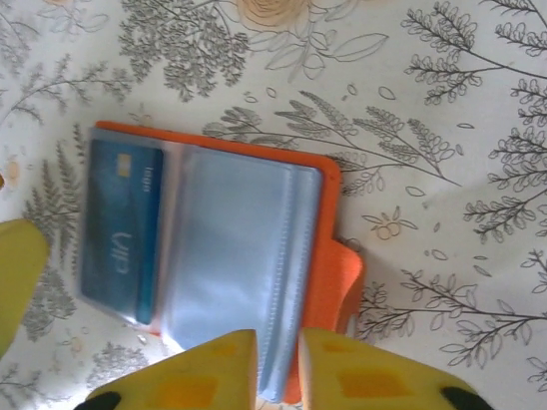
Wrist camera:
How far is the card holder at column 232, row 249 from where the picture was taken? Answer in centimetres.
16.2 cm
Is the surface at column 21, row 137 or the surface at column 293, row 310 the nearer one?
The surface at column 293, row 310
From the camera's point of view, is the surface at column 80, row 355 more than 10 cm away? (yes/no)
Yes
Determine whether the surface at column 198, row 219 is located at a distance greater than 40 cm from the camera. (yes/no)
No
